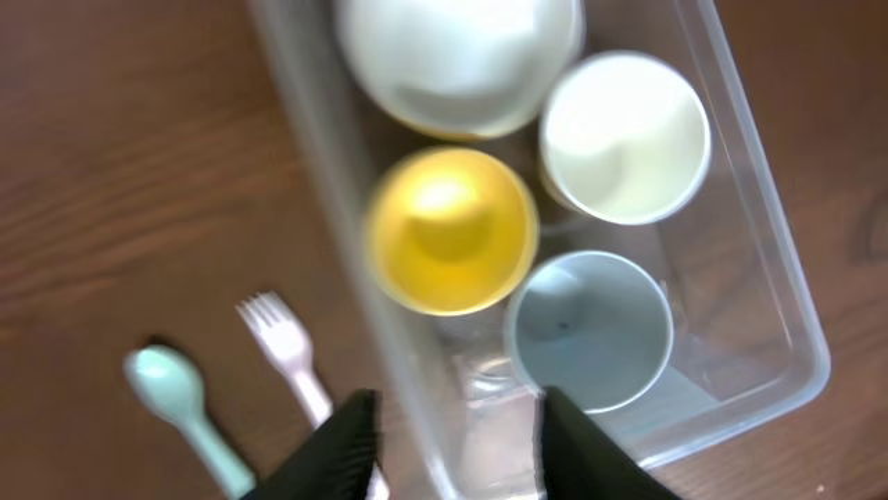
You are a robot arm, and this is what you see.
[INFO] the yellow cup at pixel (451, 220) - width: 0.078 meters
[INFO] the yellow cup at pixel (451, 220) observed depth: 0.227 meters
